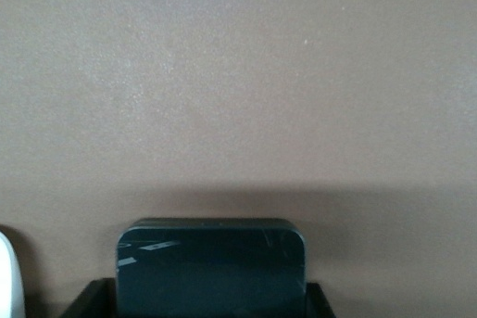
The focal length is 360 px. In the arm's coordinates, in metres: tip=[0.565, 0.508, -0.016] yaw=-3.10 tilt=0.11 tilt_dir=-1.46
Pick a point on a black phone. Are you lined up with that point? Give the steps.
Black phone: pixel (211, 265)
Spot straight below the gripper: (207, 294)
Gap right in the picture ≈ 0.004 m
Gap up in the picture ≈ 0.022 m
Picture right, in the arm's axes = (cos(yaw), sin(yaw)) = (cos(-3.10), sin(-3.10)) = (-0.999, -0.042)
Picture up, in the arm's axes = (-sin(yaw), cos(yaw)) = (0.042, -0.999)
Move = gap right × picture right + gap up × picture up = 0.004 × (-0.999, -0.042) + 0.022 × (0.042, -0.999) = (-0.003, -0.022) m
Target = tip + move = (0.565, 0.508) + (-0.003, -0.022) = (0.562, 0.486) m
Distance to move = √((-0.003)² + (-0.022)²) = 0.022 m
Lined up (within 0.02 m)? 0.022 ≥ 0.02, so no
